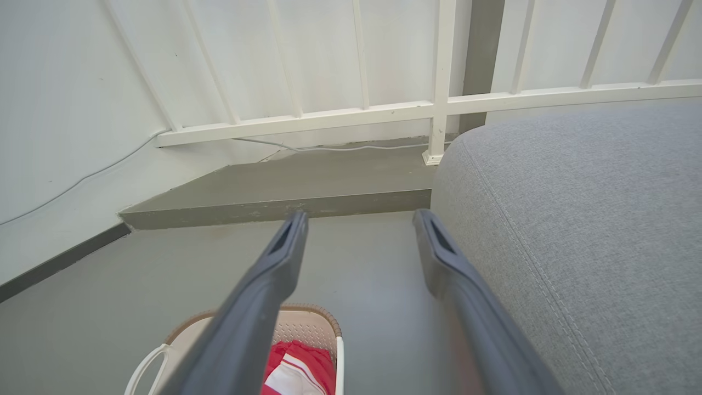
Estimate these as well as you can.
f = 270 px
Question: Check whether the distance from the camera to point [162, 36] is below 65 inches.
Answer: yes

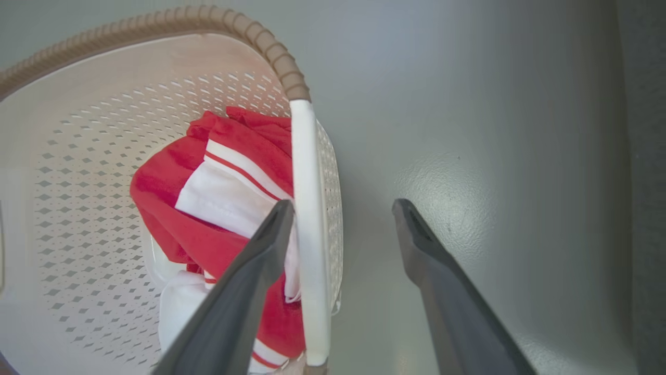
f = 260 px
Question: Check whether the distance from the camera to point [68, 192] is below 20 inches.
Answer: yes

